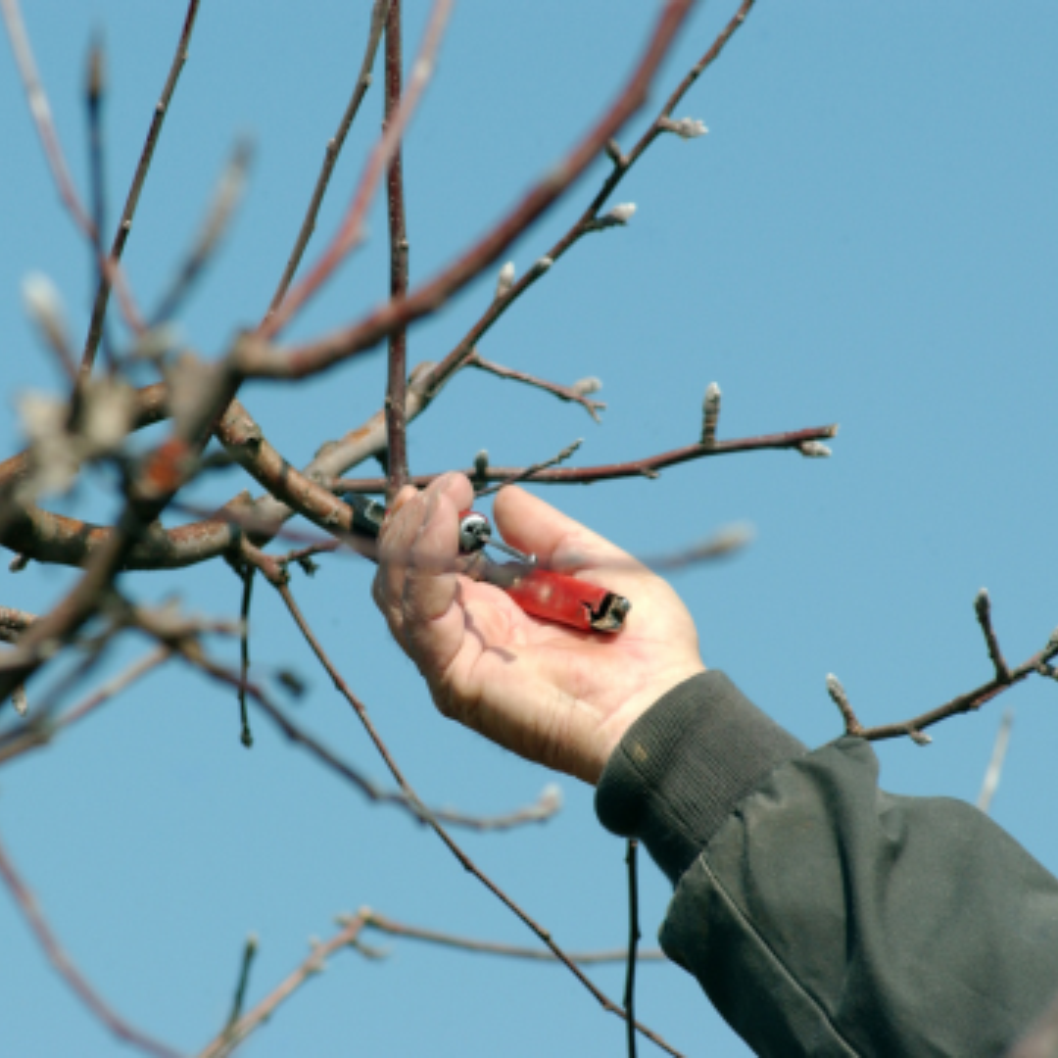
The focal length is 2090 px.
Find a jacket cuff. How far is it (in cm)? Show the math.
Location: (689, 768)
Edges: (624, 836), (750, 703)
Size in the image = sqrt((750 - 624)^2 + (836 - 703)^2) = 183 px
Physical size ≈ 9.1 cm
Distance from the camera = focal length * physical size / size in the image = 2090 * 9.1 / 183 = 103.9 cm
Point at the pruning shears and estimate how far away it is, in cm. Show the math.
Location: (515, 574)
Edges: (345, 495), (624, 624)
Size in the image = sqrt((624 - 345)^2 + (624 - 495)^2) = 307 px
Physical size ≈ 16.9 cm
Distance from the camera = focal length * physical size / size in the image = 2090 * 16.9 / 307 = 115.1 cm
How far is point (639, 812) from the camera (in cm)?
105.2
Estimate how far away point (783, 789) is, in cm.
101.0
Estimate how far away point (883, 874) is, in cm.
95.9
